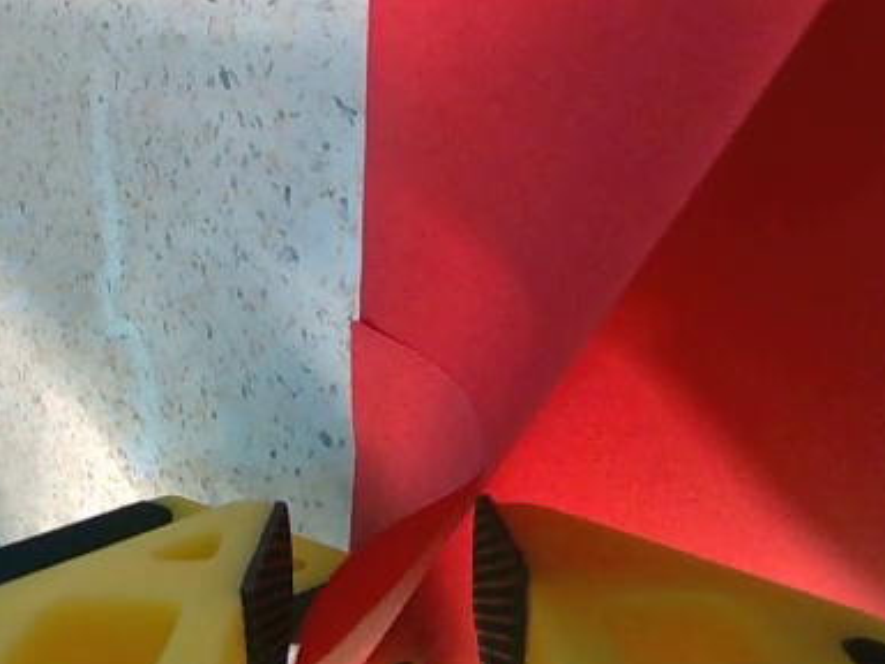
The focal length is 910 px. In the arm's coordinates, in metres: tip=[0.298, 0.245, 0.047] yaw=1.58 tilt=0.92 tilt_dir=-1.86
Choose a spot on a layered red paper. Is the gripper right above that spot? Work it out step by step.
Layered red paper: at (731, 245)
Spot straight below the gripper: (614, 434)
Gap right in the image ≈ 0.014 m
Gap up in the image ≈ 0.028 m
Image right, in the arm's axes = (cos(yaw), sin(yaw)) = (cos(1.58), sin(1.58)) = (-0.009, 1.000)
Image up, in the arm's axes = (-sin(yaw), cos(yaw)) = (-1.000, -0.009)
Move = gap right × image right + gap up × image up = 0.014 × (-0.009, 1.000) + 0.028 × (-1.000, -0.009) = (-0.028, 0.014) m
Target = tip + move = (0.298, 0.245) + (-0.028, 0.014) = (0.270, 0.259) m
Distance to move = √((-0.028)² + 0.014²) = 0.031 m
Lined up (within 0.02 m)? 0.031 ≥ 0.02, so no
